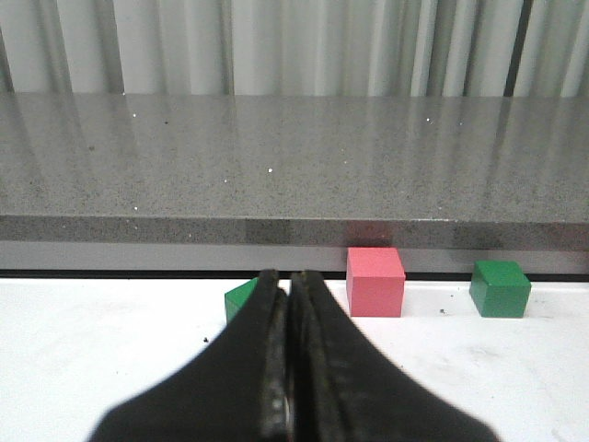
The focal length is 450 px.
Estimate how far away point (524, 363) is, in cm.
47.4
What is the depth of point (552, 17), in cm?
106.6
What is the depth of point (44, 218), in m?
0.565
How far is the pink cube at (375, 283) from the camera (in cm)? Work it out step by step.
True size ~ 8.2 cm
Edges: (375, 247), (375, 316)
Size in pixels = 316 - 247 = 69 px
Depth = focal length * true size / size in pixels = 450 * 8.2 / 69 = 53.5 cm
